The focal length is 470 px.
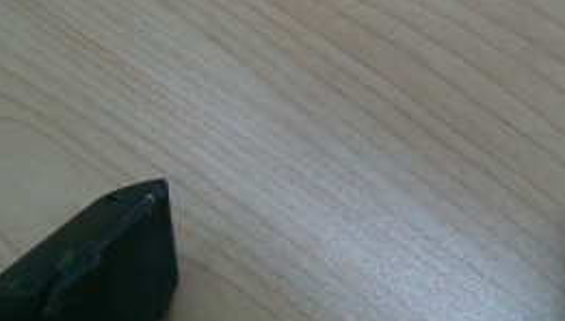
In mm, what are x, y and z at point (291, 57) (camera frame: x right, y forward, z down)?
(3, 127, -27)

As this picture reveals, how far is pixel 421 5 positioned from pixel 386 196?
6.1 cm

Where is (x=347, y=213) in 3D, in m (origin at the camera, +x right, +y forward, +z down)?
(0.015, 0.104, 0.012)

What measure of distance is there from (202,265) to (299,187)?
1.06 inches

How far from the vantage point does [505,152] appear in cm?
10.5

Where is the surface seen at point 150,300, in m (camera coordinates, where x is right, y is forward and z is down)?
(-0.022, 0.082, 0.023)

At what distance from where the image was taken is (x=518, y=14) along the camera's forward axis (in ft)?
0.41

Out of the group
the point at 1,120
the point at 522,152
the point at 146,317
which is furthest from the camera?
the point at 1,120

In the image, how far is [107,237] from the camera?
71mm

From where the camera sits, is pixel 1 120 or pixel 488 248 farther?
pixel 1 120

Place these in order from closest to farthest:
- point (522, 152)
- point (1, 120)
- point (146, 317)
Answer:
point (146, 317) < point (522, 152) < point (1, 120)

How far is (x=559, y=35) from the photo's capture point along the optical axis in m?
0.12

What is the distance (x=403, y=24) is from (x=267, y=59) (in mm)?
39

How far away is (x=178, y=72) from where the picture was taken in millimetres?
130

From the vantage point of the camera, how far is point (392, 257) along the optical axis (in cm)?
9.8

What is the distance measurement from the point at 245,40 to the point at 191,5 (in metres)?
0.02

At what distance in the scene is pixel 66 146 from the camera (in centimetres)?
12.3

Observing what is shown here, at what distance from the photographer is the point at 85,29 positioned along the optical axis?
14.1 centimetres

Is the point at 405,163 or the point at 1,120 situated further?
the point at 1,120

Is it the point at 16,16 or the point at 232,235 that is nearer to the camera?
the point at 232,235

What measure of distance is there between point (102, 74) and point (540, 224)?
4.54 inches

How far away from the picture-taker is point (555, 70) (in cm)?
11.4
